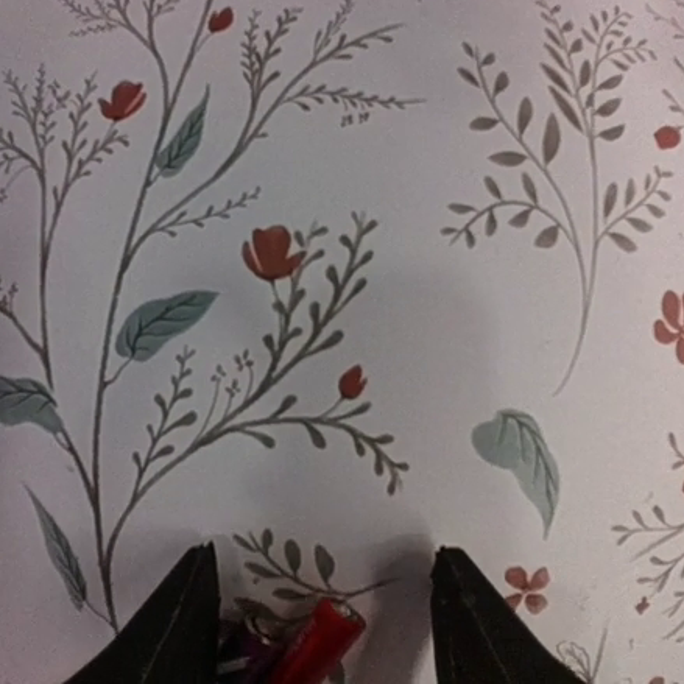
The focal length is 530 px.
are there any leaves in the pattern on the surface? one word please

yes

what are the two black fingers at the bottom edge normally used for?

they're normally used for gripping and picking up objects.

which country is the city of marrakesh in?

morocco

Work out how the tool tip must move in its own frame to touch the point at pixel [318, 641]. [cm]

0.2cm left, 1.0cm down and 1.0cm back

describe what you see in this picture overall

a pale surface printed with a botanical pattern of thin branches, green leaves and small red flowers fills most of the view. at the bottom, two dark gripper fingers poke in, with a shiny red object and something dark purple between them. the lighting is fairly dim, with soft shadows near the fingers.

